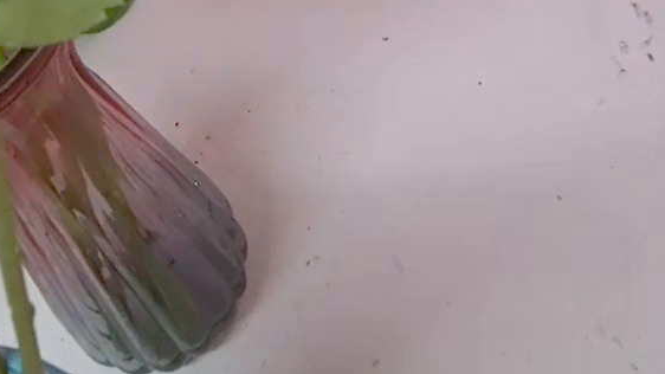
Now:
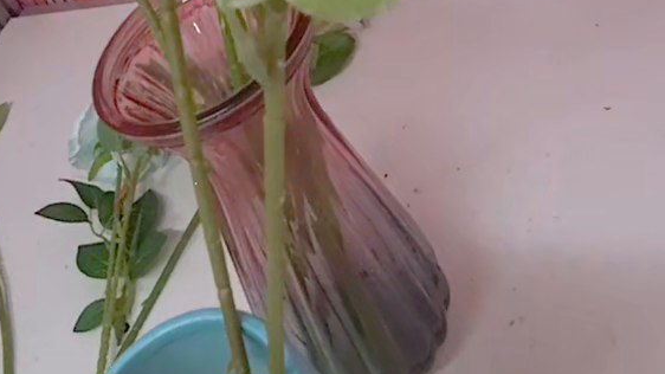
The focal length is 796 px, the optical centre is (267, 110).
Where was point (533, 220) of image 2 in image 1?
[323, 158]
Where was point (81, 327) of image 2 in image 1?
out of view
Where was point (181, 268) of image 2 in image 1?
out of view
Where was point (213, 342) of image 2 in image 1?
out of view
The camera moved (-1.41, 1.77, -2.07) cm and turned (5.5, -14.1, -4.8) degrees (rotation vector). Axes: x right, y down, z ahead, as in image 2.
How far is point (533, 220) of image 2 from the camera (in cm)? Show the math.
Same point in image 1: (323, 158)
Lens distortion: small, but non-square pixels can throw off triangulation
Estimated depth ≈ 46.2 cm
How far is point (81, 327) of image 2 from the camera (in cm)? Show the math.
Same point in image 1: out of view, so can't triangulate
Estimated depth ≈ 55.6 cm
